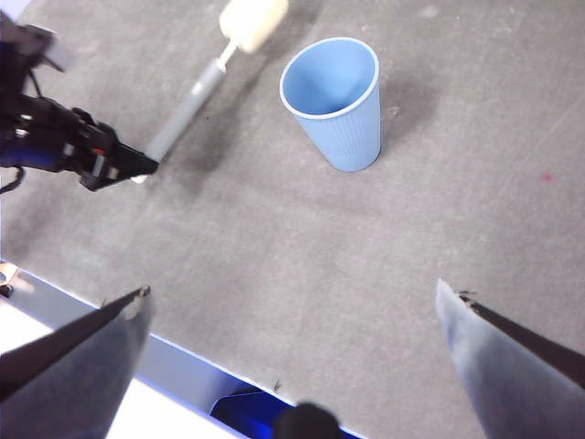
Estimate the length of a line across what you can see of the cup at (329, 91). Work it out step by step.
Physical size ≈ 11.6 cm
Edges: (327, 38), (332, 166)
Size in the image = √((332 − 327)² + (166 − 38)²) = 128 px
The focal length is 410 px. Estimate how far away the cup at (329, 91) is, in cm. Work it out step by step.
Depth = focal length × physical size / size in the image = 410 × 11.6 / 128 = 37.2 cm
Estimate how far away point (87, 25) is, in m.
0.69
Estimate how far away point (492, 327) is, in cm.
10.3
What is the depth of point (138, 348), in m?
0.12
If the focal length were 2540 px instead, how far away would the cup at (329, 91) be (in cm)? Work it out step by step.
Depth = focal length × physical size / size in the image = 2540 × 11.6 / 128 = 230.2 cm
